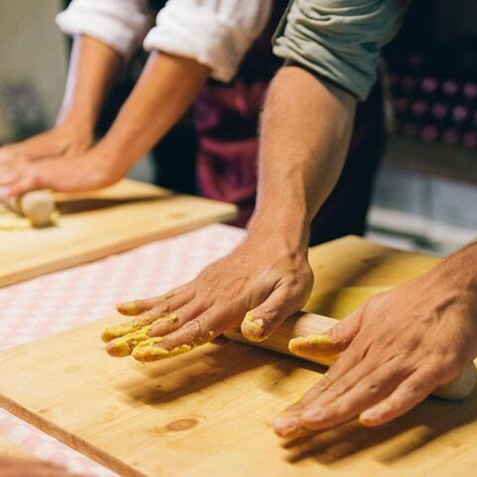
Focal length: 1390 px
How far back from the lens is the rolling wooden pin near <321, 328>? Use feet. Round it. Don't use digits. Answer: Four feet.
